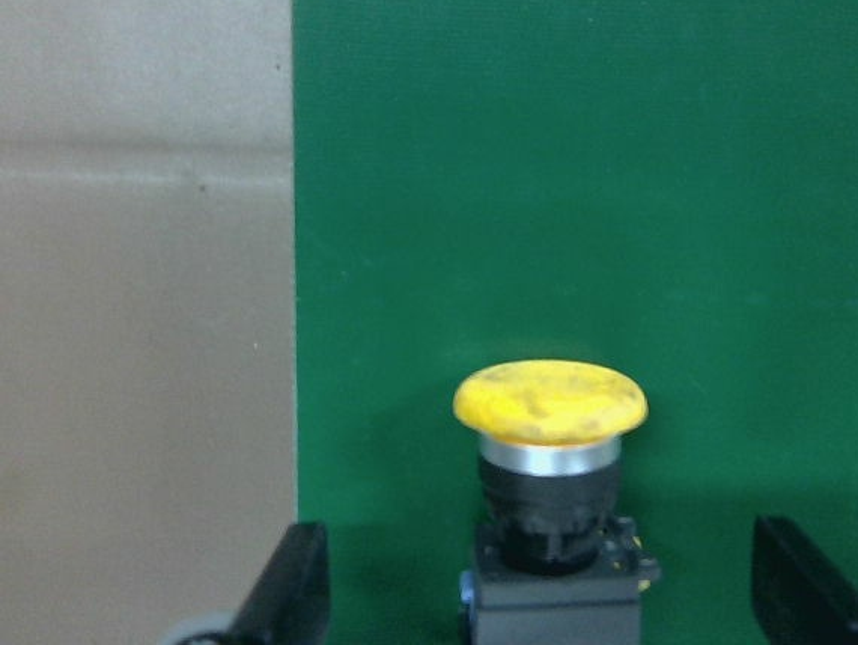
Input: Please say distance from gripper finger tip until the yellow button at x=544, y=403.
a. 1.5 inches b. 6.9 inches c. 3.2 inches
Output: a
